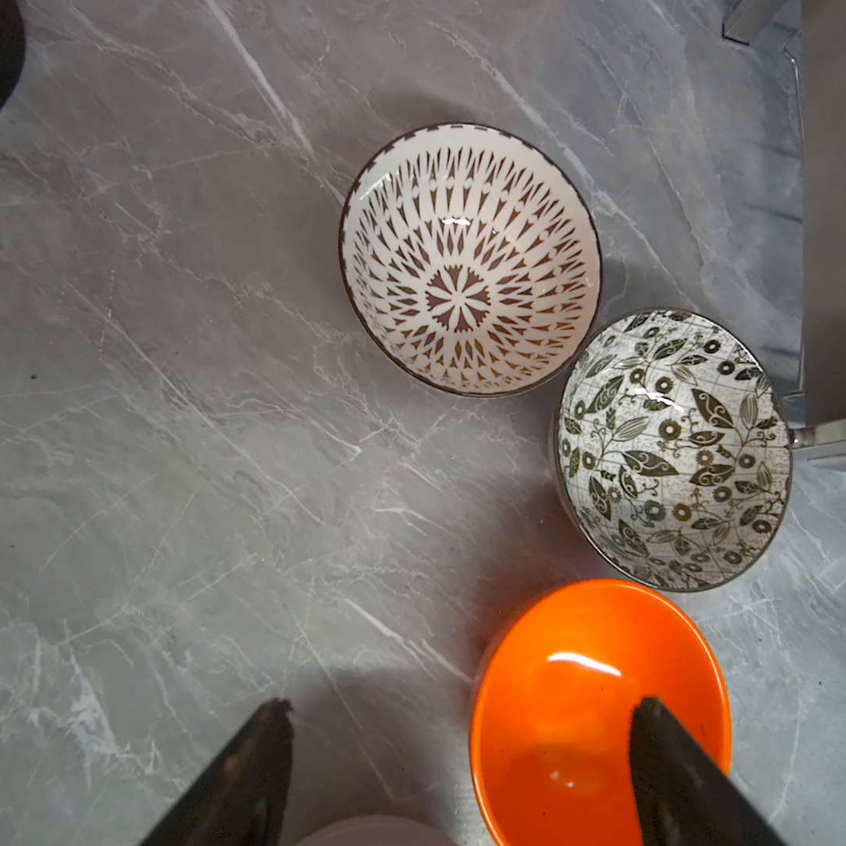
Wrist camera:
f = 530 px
What is the two-direction offset between the gripper axis and the bowl whole seen at (468, 231)? -> right: 2 mm, then up: 52 mm
How far do the arm's fingertips sit from the leaf-patterned bowl seen at (672, 430)? -> 220 mm
how far is the orange bowl seen at (604, 646) in front of gripper along the direction its pointing -> 108 mm
Looking at the image, is the orange bowl seen at (604, 646) situated on the gripper's left or right? -> right
Along the approach direction, how far is the bowl whole seen at (468, 231) past the fingertips? -> 215 mm
